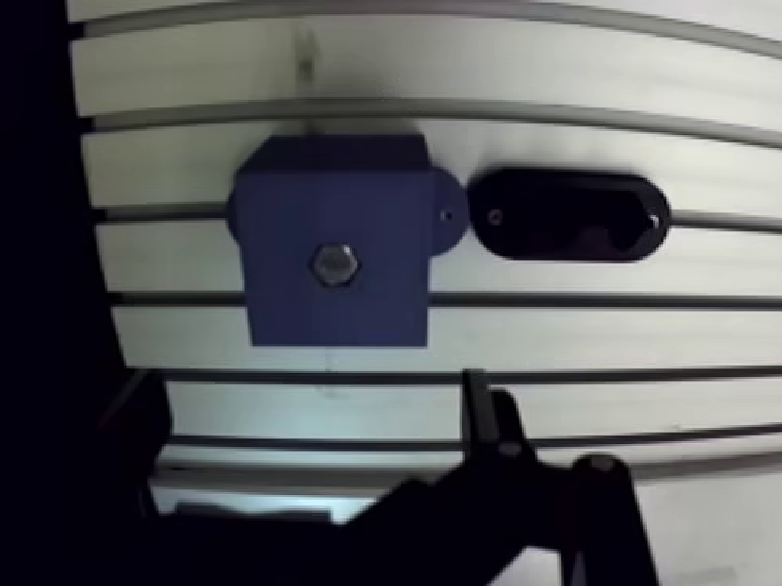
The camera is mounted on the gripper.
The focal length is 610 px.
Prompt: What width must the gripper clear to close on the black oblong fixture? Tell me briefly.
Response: The breadth of the black oblong fixture is about 1.7 in.

